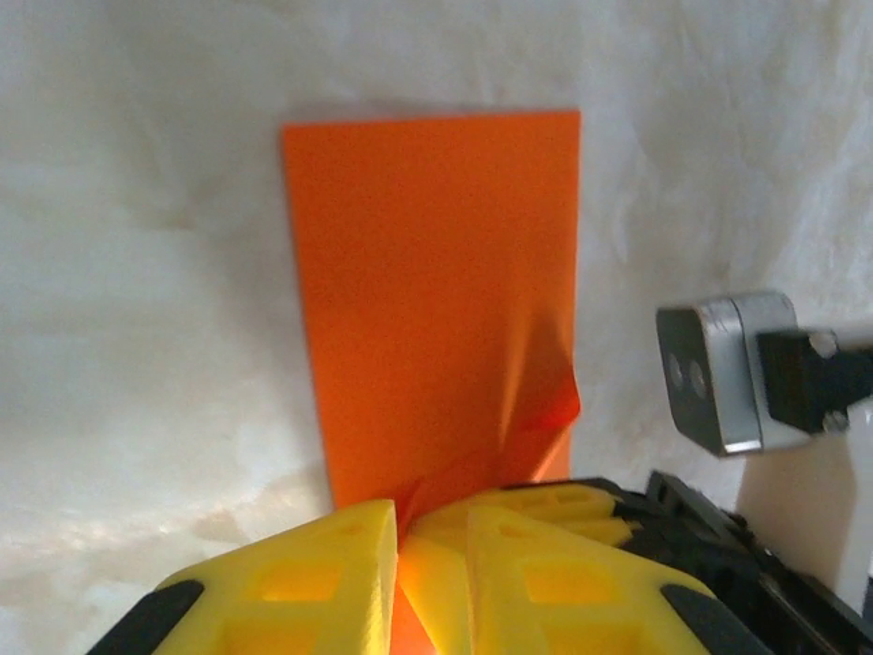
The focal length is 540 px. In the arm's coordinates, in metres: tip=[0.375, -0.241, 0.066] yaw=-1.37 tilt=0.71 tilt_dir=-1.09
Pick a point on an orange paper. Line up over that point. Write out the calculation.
Orange paper: at (437, 273)
Spot straight below the gripper: (301, 429)
Offset right in the picture ≈ 0.041 m
Offset up in the picture ≈ 0.035 m
Picture right, in the arm's axes = (cos(yaw), sin(yaw)) = (cos(-1.37), sin(-1.37)) = (0.199, -0.980)
Picture up, in the arm's axes = (-sin(yaw), cos(yaw)) = (0.980, 0.199)
Move = offset right · picture right + offset up · picture up = 0.041 · (0.199, -0.980) + 0.035 · (0.980, 0.199) = (0.042, -0.033) m
New position = tip + move = (0.375, -0.241) + (0.042, -0.033) = (0.417, -0.274) m
Distance to move = √(0.042² + (-0.033)²) = 0.053 m
Already lined up (within 0.02 m)? 0.053 ≥ 0.02, so no
